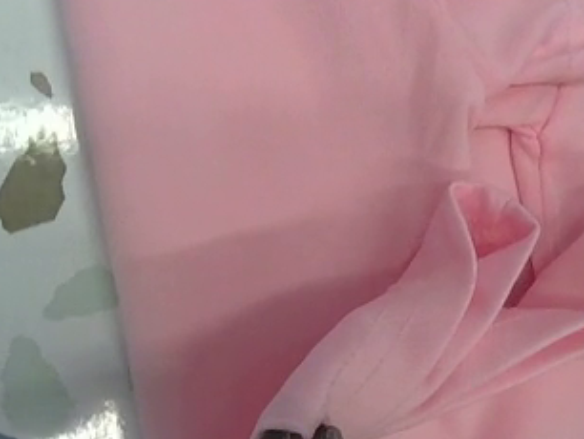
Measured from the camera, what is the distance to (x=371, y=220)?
0.687 ft

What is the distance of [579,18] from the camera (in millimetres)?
230

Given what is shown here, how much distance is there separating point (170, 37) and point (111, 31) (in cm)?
1.4

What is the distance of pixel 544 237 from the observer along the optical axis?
9.01 inches

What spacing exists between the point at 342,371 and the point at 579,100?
0.136m

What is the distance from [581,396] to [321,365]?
0.115 meters

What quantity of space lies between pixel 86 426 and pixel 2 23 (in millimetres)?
98

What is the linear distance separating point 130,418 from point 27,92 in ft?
0.276

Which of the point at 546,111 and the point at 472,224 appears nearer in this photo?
the point at 472,224

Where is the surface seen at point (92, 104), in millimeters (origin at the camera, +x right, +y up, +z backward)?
(-47, 27, -185)

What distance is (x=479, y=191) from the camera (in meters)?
0.206

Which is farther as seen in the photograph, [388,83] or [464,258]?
[388,83]

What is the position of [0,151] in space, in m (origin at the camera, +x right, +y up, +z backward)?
(-0.066, 0.015, -0.178)

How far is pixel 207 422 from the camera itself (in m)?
0.195

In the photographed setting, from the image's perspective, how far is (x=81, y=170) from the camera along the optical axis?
7.31 inches

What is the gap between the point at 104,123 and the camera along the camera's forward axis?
185 mm

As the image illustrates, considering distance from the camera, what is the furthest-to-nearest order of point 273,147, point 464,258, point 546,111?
point 546,111, point 273,147, point 464,258

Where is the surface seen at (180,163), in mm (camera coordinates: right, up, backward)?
(-27, 13, -190)

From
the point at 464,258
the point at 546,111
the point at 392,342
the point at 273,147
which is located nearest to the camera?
the point at 392,342

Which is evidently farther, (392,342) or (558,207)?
(558,207)

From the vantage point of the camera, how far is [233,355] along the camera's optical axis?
196 millimetres

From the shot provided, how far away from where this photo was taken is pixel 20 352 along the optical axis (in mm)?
182

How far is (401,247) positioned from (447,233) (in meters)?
0.024
